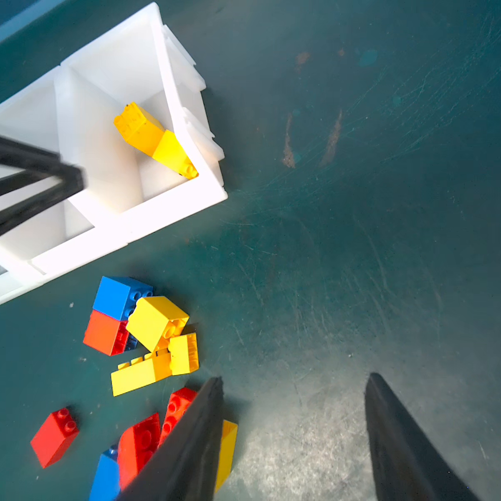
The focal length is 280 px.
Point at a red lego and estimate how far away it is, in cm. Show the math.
Location: (56, 433)
Opposite edges: (40, 428), (68, 447)
Apparent span = √((68 − 40)² + (447 − 428)²) = 34 px
Actual span ≈ 3.6 cm
Depth = focal length × actual span ÷ apparent span = 280 × 3.6 ÷ 34 = 29.6 cm
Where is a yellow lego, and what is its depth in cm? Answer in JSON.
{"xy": [184, 364], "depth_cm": 26.4}
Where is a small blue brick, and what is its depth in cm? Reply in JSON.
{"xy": [120, 291], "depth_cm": 27.9}
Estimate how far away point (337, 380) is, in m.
0.238
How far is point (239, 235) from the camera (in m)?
0.287
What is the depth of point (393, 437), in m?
0.068
